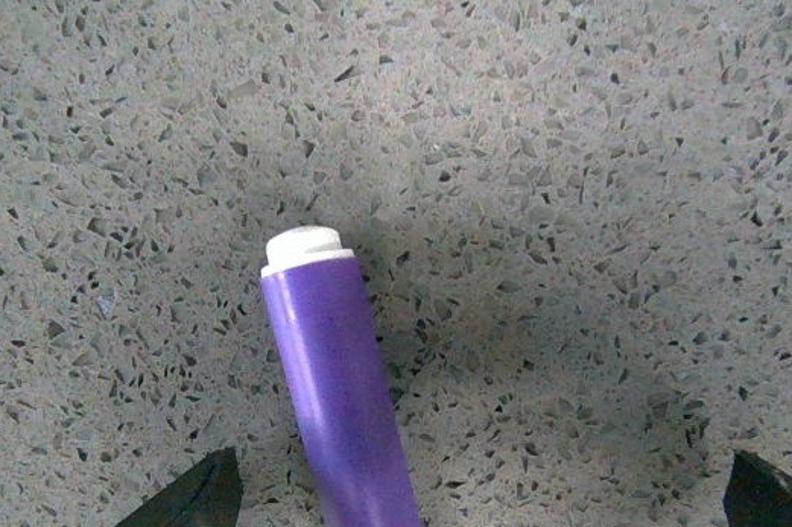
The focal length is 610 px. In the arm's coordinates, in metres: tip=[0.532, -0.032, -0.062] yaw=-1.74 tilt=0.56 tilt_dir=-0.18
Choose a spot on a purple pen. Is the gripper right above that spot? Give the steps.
Purple pen: pixel (313, 286)
Spot straight below the gripper: (469, 471)
Gap right in the picture: about -0.026 m
Gap up in the picture: about 0.030 m
Picture right, in the arm's axes = (cos(yaw), sin(yaw)) = (cos(-1.74), sin(-1.74)) = (-0.168, -0.986)
Picture up, in the arm's axes = (-sin(yaw), cos(yaw)) = (0.986, -0.168)
Move = gap right * picture right + gap up * picture up = -0.026 * (-0.168, -0.986) + 0.030 * (0.986, -0.168) = (0.034, 0.021) m
New position = tip + move = (0.532, -0.032) + (0.034, 0.021) = (0.566, -0.011) m
Distance to move = sqrt(0.034^2 + 0.021^2) = 0.040 m
Lined up (within 0.02 m)? 0.040 >= 0.02, so no
